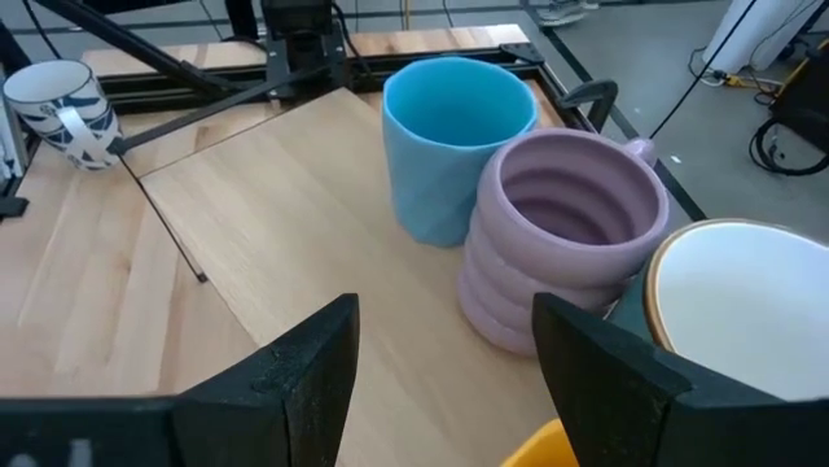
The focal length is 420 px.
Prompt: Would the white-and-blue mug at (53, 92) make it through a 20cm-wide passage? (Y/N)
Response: Y

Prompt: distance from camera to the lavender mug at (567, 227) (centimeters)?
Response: 24cm

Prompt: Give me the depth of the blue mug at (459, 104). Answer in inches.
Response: 11in

